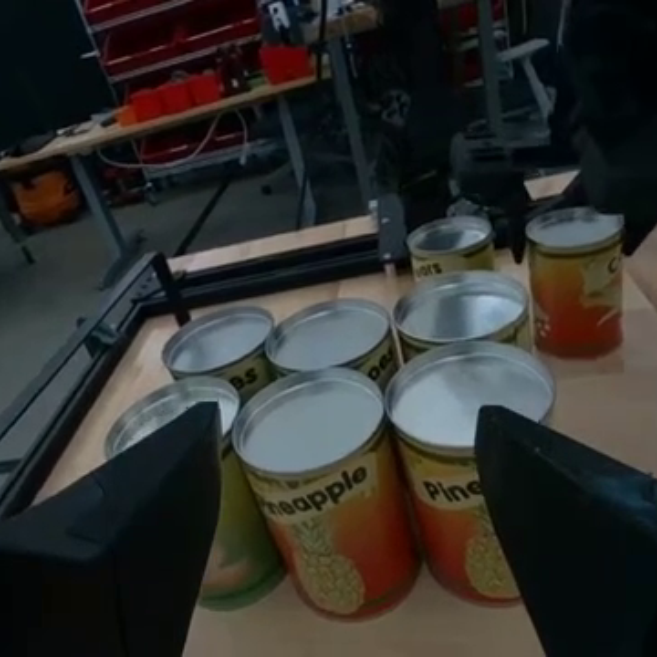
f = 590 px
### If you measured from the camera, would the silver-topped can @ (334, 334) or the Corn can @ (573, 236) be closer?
the silver-topped can

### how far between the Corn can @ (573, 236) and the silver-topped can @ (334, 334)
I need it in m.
0.222 metres

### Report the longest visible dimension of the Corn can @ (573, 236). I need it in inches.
4.4 inches

